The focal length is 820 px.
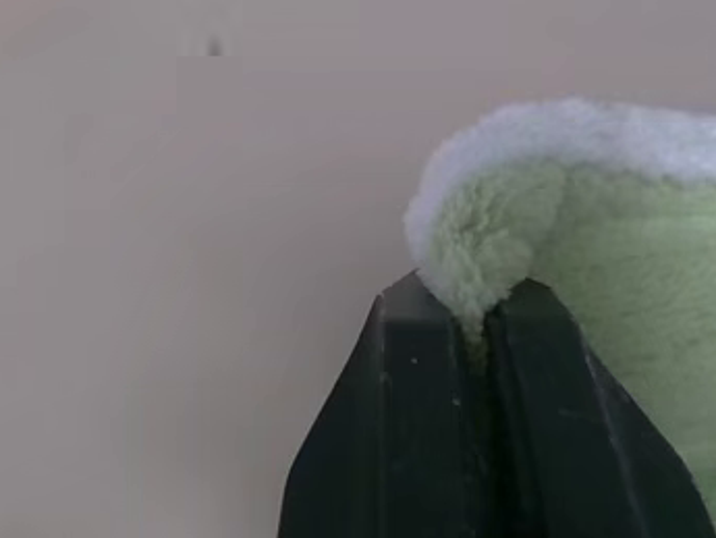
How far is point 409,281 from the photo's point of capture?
7.8 centimetres

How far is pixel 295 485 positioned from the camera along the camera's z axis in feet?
0.22

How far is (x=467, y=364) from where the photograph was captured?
0.244ft

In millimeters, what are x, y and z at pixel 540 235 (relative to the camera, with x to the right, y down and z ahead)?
(17, -3, 77)

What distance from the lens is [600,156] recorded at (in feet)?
0.25

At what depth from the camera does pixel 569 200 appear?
0.08 meters

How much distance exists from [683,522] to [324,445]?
2.8 centimetres

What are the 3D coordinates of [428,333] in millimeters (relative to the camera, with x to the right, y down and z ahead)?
(6, 6, 74)

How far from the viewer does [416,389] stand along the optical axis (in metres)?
0.07

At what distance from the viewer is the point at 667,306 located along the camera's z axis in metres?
0.09

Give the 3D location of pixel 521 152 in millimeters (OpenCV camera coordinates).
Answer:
(15, -11, 75)

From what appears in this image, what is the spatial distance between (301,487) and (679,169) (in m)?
0.05

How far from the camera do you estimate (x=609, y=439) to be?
65 mm

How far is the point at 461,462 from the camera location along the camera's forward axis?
0.06 meters
